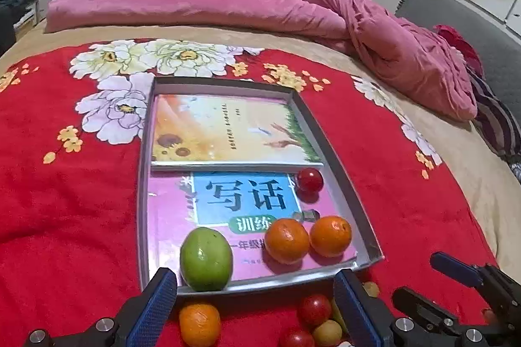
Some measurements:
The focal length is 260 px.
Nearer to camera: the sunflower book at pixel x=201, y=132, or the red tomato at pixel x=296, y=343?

Looks like the red tomato.

